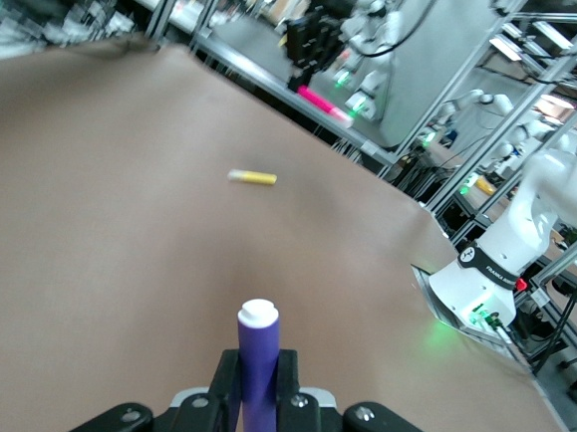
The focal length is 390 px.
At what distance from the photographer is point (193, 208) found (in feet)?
2.04

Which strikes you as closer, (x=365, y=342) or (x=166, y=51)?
(x=365, y=342)

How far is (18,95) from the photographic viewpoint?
60.3 centimetres

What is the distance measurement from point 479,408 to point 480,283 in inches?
11.66

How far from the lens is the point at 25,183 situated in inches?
18.23

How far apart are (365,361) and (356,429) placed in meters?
0.48

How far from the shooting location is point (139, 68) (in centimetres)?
100.6

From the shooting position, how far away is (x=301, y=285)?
2.020ft

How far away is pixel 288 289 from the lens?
587 millimetres

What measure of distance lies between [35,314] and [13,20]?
30.25 inches

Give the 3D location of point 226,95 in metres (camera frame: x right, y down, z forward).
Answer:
(-0.201, -0.392, 1.258)

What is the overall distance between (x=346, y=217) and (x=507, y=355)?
0.47 metres

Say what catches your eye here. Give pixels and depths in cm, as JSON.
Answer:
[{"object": "purple pen", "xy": [256, 380], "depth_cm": 14.6}]

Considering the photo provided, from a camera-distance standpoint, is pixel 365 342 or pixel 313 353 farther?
pixel 365 342

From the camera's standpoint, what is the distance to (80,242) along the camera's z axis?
43.7 cm

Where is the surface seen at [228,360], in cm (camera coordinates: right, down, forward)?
(-2.3, 5.7, 14.9)

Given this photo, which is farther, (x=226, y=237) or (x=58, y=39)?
(x=58, y=39)

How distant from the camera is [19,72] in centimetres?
66.0
